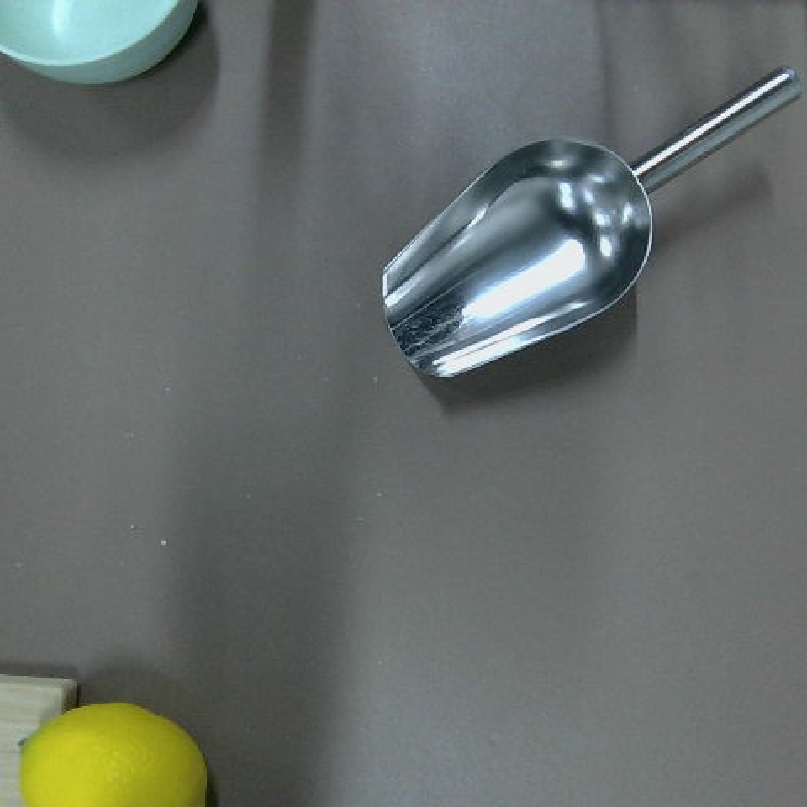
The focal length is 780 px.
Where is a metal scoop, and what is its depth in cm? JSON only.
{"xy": [540, 244], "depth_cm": 40.4}
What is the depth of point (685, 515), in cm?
40.8
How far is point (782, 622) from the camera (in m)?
0.40
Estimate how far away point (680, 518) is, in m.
0.41
